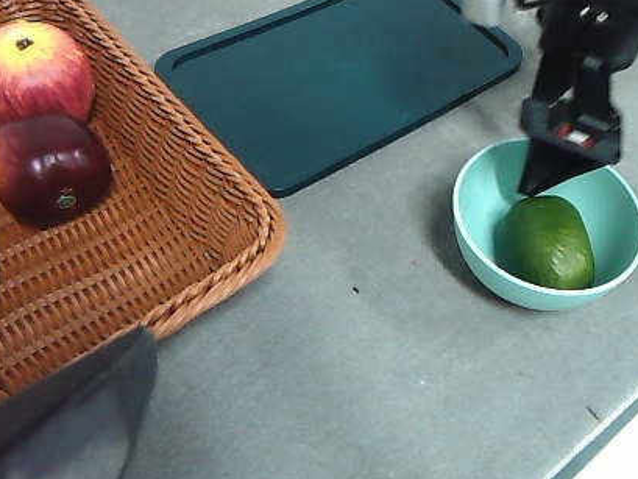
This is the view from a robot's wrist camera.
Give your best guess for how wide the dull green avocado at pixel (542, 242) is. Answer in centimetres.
6.2cm
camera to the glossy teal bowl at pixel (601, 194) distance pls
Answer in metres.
0.468m
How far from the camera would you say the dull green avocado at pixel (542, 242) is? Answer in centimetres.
43.9cm
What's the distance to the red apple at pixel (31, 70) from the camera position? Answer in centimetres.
42.8cm
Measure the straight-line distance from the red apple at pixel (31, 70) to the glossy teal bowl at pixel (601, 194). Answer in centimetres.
36.3cm
